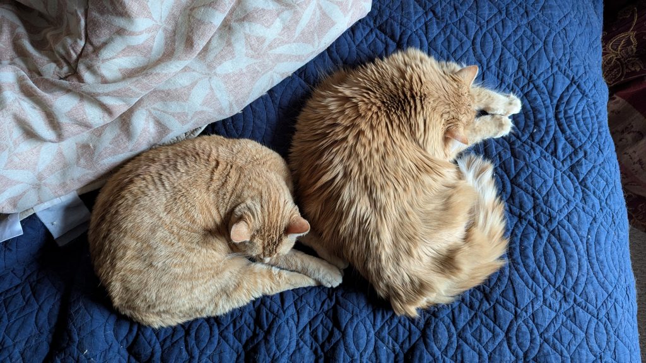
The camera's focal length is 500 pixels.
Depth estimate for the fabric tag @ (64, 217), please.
The fabric tag @ (64, 217) is at a depth of 77.0 cm.

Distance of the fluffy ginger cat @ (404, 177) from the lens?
The distance from the camera to the fluffy ginger cat @ (404, 177) is 72.8 cm.

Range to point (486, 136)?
The camera is separated from point (486, 136) by 82.0 cm.

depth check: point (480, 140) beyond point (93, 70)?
Yes

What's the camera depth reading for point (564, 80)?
Point (564, 80) sits 83.6 cm from the camera.

